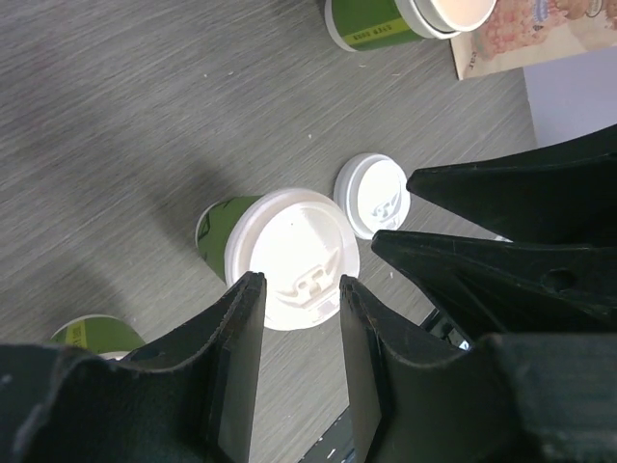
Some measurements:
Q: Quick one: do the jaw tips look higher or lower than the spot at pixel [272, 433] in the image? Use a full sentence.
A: The jaw tips are higher in the image.
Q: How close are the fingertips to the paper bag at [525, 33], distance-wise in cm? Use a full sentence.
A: The paper bag is located 39.5cm from the end effector's fingertips.
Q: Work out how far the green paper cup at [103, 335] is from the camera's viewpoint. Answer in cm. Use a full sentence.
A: The estimated depth of the green paper cup at [103, 335] from the camera is 23.3cm.
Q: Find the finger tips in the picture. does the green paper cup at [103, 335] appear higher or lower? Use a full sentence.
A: In the picture, the green paper cup at [103, 335] appears lower than the finger tips.
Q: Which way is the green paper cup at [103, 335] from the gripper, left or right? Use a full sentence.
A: For alignment with the green paper cup at [103, 335], the direction of travel is left.
